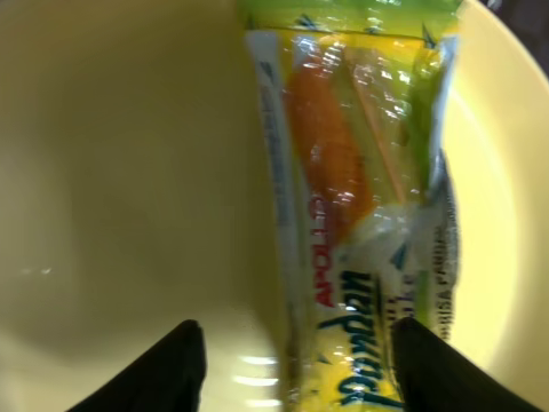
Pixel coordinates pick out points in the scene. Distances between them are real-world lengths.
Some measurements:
Q1. I want to know how far the point at (390, 228) is from the point at (85, 181).
A1. 83 millimeters

Q2. I'd like to know the distance between the point at (334, 128) and the point at (207, 269).
A2. 54 millimeters

Q3. What's the z-distance of the point at (546, 315) from the camera?
A3. 108 millimeters

Q4. Distance of the point at (522, 116) relative to the point at (546, 315)?
A4. 61 millimeters

Q5. I'd like the distance from the camera to the point at (522, 116).
A5. 97 millimeters

Q6. Determine whether the point at (85, 181) is located at a distance greater than 150 millimeters from the camera. Write 1 for yes and 0 for no.
A6. 0

Q7. Please verify whether the lens is less than 73 millimeters from the point at (207, 269). Write 1 for yes and 0 for no.
A7. 0

